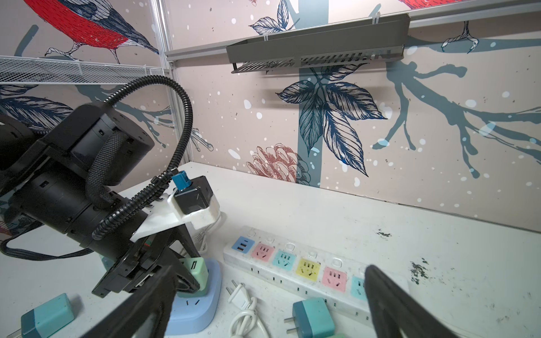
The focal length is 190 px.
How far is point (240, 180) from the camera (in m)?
0.685
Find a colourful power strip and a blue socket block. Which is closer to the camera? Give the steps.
Colourful power strip: pixel (308, 271), depth ≈ 30.8 cm
Blue socket block: pixel (243, 244), depth ≈ 36.5 cm
Depths: 30.8 < 36.5
Closer: colourful power strip
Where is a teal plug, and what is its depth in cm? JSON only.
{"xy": [314, 324], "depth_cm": 24.2}
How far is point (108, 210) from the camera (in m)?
0.208
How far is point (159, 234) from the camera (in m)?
0.226
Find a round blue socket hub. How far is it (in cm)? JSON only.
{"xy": [192, 310], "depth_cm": 26.0}
